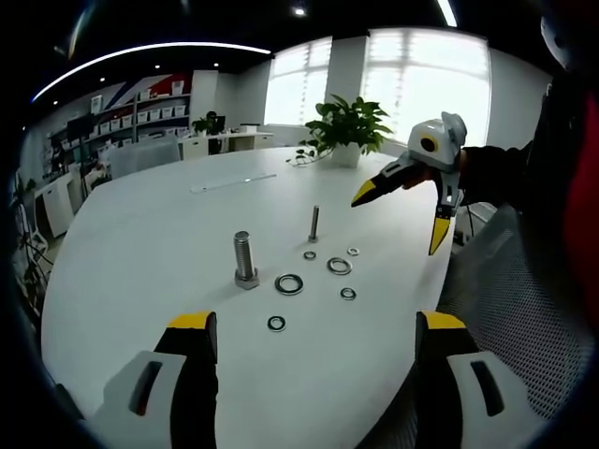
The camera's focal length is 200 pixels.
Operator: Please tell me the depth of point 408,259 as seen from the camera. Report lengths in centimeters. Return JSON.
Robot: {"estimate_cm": 31}
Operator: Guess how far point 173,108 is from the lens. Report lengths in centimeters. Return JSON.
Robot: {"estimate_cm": 359}
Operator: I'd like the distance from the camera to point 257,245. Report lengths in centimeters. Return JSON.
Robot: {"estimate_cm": 31}
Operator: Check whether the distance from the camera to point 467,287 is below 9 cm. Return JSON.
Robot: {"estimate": false}
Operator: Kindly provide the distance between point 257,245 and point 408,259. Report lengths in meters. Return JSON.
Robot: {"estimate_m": 0.26}
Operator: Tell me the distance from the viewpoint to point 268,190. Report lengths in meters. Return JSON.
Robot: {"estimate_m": 0.54}
